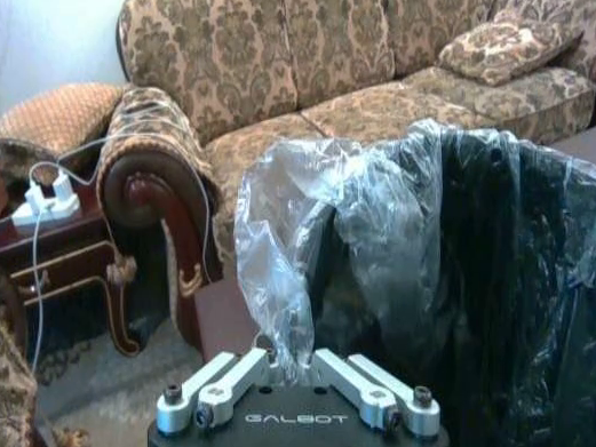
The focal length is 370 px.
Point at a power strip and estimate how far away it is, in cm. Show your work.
Position in the image: (56, 208)
Edges: (12, 217), (72, 190)
Size in the image = √((72 - 12)² + (217 - 190)²) = 66 px
True size ≈ 21.3 cm
Depth = focal length × true size / size in the image = 370 × 21.3 / 66 = 119.4 cm
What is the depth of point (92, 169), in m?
1.372
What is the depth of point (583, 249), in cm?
21.1
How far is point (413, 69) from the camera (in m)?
1.923
